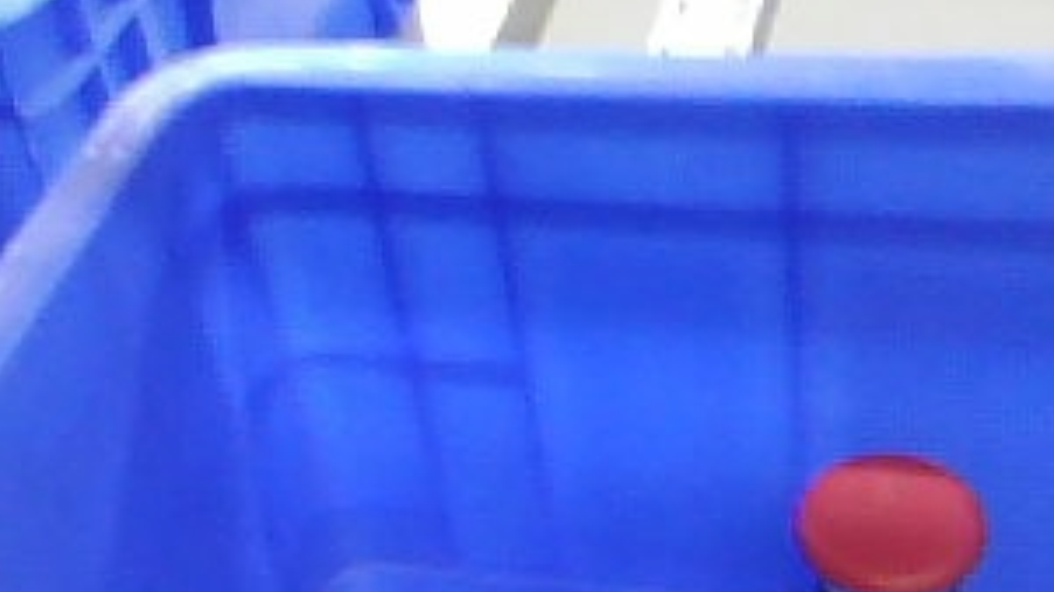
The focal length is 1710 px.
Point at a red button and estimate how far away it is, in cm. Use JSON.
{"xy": [887, 523], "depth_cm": 34.6}
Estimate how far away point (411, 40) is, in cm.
62.8
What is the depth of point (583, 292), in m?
0.372
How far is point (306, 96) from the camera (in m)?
0.358
